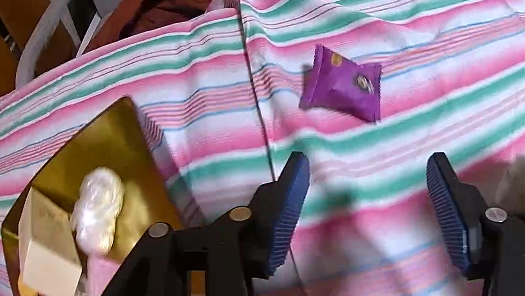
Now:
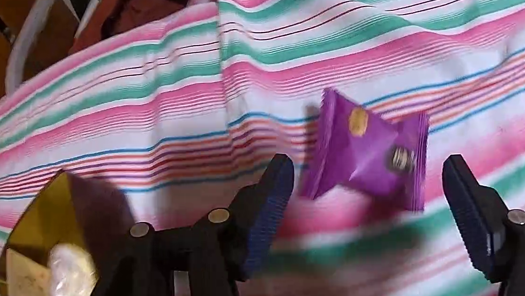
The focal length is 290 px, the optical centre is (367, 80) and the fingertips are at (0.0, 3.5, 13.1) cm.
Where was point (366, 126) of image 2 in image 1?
[341, 62]
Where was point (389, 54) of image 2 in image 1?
[356, 35]
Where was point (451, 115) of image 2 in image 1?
[398, 68]
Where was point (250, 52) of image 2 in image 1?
[266, 33]
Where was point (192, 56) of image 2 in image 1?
[220, 39]
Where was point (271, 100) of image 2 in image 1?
[281, 59]
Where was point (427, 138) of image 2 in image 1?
[380, 79]
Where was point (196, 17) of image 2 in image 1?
[219, 16]
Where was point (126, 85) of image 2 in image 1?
[162, 61]
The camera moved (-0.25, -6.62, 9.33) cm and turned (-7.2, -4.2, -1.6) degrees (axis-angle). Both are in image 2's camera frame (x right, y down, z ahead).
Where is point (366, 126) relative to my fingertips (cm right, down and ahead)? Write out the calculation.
Match in image 1: (341, 62)
Lens distortion: small
With the camera's turn undone = (341, 62) rotated by (7.2, 4.2, 1.6) degrees = (363, 25)
Disparity in y = 25 - 126 = -101 px
Pixels from centre = 25 - 80 = -55 px
Depth = (focal length * move down - pixels from centre * move ahead) / disparity = (290 * (-6.62) - (-55) * 9.33) / (-101) = (-1919.8 - (-513.15)) / (-101) = -1406.65 / (-101) = 13.9 cm
Right of the camera = (x - centre x) * depth / focal length = (366 - 367) * 13.9 / 290 = 0.0 cm
Down from the camera = (y - centre y) * depth / focal length = (126 - 80) * 13.9 / 290 = 2.2 cm
From the fingertips = (right, down, depth) - fingertips = (0.0, 2.2, 13.9) - (0.0, 3.5, 13.1) = (0.0, -1.3, 0.8) cm
Between the fingers? maybe
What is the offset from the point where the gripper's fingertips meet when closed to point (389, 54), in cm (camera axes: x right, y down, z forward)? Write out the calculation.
Match in image 1: (356, 35)
Lens distortion: small
With the camera's turn undone = (356, 35) rotated by (7.2, 4.2, 1.6) degrees = (379, -3)
Disparity in y = -3 - 54 = -57 px
Pixels from centre = -3 - 80 = -83 px
Depth = (focal length * move down - pixels from centre * move ahead) / disparity = (290 * (-6.62) - (-83) * 9.33) / (-57) = (-1919.8 - (-774.39)) / (-57) = -1145.41 / (-57) = 20.1 cm
Right of the camera = (x - centre x) * depth / focal length = (389 - 367) * 20.1 / 290 = 1.5 cm
Down from the camera = (y - centre y) * depth / focal length = (54 - 80) * 20.1 / 290 = -1.8 cm
From the fingertips = (right, down, depth) - fingertips = (1.5, -1.8, 20.1) - (0.0, 3.5, 13.1) = (1.5, -5.3, 7.0) cm
Between the fingers? no
